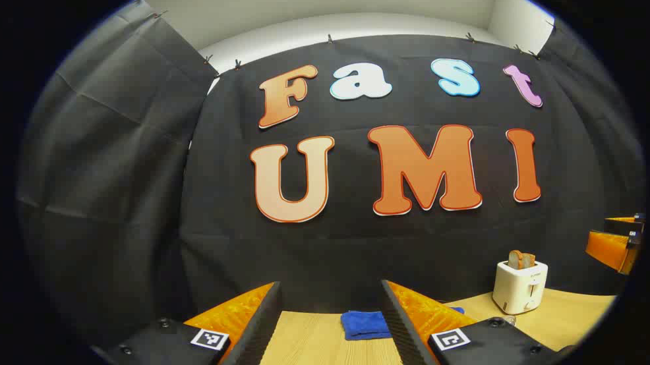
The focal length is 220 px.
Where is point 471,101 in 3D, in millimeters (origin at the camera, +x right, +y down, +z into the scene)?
(570, -377, 628)

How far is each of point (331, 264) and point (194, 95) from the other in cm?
104.3

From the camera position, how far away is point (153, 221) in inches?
21.24

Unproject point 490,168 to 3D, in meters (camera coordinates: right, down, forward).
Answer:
(0.568, -0.065, 0.563)

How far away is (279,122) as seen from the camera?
0.779 meters

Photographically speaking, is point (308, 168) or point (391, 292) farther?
point (308, 168)

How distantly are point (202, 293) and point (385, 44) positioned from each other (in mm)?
1494

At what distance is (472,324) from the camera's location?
0.057m

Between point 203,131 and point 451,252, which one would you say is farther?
point 203,131

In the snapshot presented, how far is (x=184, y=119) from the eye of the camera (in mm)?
743

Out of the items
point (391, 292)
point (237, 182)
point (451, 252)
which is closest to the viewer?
point (391, 292)

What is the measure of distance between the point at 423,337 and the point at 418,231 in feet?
1.946

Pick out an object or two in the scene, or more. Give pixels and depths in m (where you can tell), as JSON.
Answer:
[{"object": "folded blue cloth", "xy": [366, 324], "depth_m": 0.461}, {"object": "white toaster", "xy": [520, 286]}]

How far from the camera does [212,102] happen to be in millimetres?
850

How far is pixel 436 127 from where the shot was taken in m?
0.644

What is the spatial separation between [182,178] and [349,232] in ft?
2.280

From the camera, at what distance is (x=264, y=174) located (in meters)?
0.728

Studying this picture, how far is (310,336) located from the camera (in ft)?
1.480
